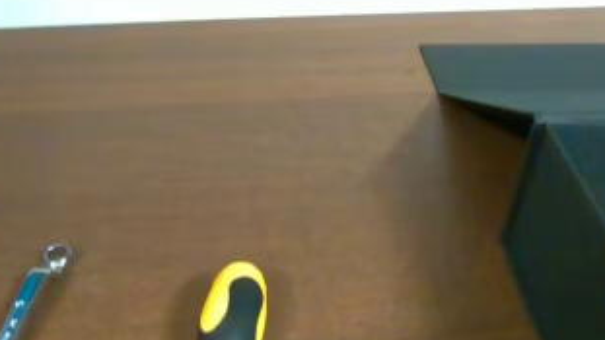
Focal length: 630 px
Question: the depth at the surface at (102, 94) (millimetres)?
Answer: Close to 484 mm.

Question: Next: the surface at (119, 183) or the surface at (232, 317), which is closer to the camera?
Answer: That would be the surface at (232, 317).

Question: In this image, is the surface at (220, 181) over 290 mm away from the camera?
Answer: Yes.

